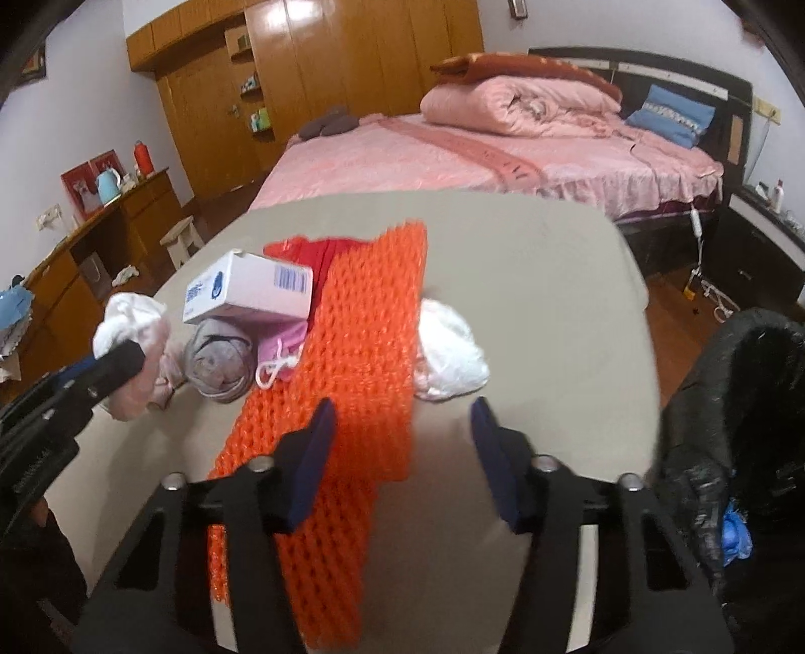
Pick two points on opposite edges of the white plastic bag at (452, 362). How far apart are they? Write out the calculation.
True span ≈ 4.3 cm
Opposite edges: (449, 398), (457, 313)
Span in pixels = √((457 − 449)² + (398 − 313)²) = 85 px
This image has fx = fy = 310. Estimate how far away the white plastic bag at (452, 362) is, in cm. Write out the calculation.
Distance = focal length × true span ÷ span in pixels = 310 × 4.3 ÷ 85 = 15.7 cm
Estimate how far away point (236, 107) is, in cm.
235.6
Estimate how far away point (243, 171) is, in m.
2.895
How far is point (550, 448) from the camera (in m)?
0.134
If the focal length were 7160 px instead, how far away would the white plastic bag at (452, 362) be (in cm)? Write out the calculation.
Distance = focal length × true span ÷ span in pixels = 7160 × 4.3 ÷ 85 = 362.2 cm
